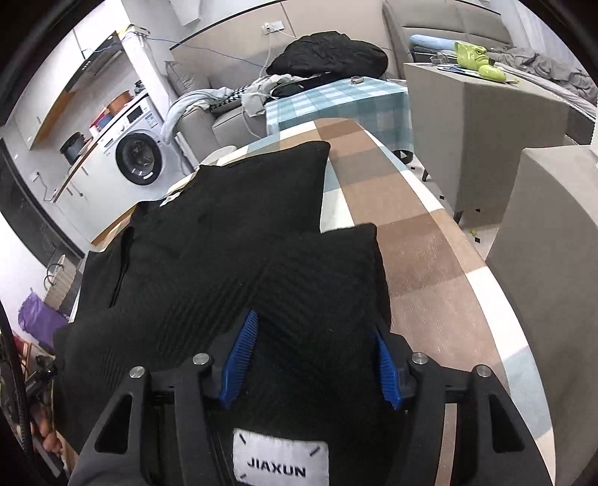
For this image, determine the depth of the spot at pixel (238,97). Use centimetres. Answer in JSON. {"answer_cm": 139.4}
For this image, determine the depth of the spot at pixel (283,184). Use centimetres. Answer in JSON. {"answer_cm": 24.5}
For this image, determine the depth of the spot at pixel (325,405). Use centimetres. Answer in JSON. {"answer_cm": 10.3}
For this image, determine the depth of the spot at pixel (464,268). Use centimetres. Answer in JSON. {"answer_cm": 14.4}
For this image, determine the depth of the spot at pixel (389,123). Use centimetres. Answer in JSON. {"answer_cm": 85.4}
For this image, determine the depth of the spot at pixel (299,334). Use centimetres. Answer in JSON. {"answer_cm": 12.1}
